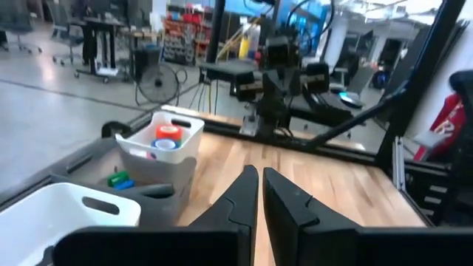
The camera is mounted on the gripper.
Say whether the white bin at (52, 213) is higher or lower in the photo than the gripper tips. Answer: In the photo, the white bin at (52, 213) appears lower than the gripper tips.
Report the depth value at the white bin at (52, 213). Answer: Around 33 centimeters.
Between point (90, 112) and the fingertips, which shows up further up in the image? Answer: In the image, point (90, 112) appears further up.
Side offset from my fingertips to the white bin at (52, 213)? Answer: From here, 27 centimeters left.
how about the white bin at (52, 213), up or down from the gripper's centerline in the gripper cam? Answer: Down, toward the white bin at (52, 213).
